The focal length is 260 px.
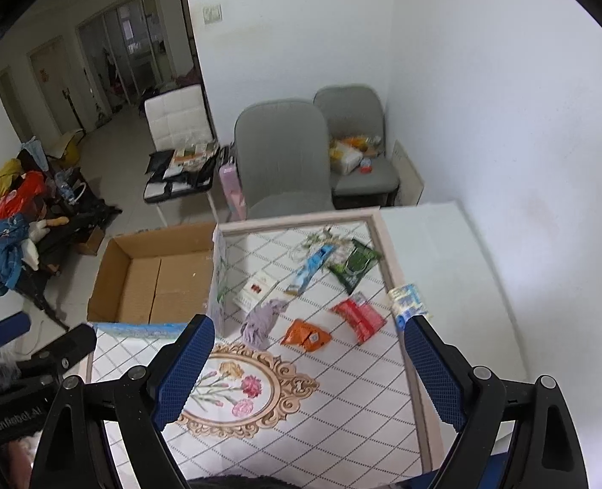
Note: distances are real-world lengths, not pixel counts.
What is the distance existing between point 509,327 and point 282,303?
24.30 inches

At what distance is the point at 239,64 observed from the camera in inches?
43.92

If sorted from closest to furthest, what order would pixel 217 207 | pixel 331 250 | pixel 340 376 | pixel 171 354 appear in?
pixel 171 354, pixel 340 376, pixel 331 250, pixel 217 207

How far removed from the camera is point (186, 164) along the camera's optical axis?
142.1 cm

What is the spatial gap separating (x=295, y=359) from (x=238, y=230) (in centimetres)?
39.7

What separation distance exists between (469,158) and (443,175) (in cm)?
18.5

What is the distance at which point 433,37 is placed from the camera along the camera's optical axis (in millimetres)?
660

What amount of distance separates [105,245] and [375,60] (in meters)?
2.31

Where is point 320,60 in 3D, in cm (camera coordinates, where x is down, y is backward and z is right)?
(-96.6, -112.7, 9.4)

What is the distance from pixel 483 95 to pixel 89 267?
2.56 m

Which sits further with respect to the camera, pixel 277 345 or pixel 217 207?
pixel 217 207

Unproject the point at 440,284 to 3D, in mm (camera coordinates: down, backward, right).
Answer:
(103, -608, 362)

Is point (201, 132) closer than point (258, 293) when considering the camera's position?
No

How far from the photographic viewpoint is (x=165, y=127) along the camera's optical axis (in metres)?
1.42

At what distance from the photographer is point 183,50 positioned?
295.2 centimetres

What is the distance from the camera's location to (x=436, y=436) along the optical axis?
0.39 meters

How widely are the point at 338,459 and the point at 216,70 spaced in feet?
5.37

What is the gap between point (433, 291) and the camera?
1.968 feet

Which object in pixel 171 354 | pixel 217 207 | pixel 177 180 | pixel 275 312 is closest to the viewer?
pixel 171 354

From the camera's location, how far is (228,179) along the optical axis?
53.08 inches

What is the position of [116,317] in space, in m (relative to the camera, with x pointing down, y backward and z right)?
(0.201, -0.578, -0.514)

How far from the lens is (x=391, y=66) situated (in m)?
1.11

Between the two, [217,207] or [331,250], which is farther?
[217,207]
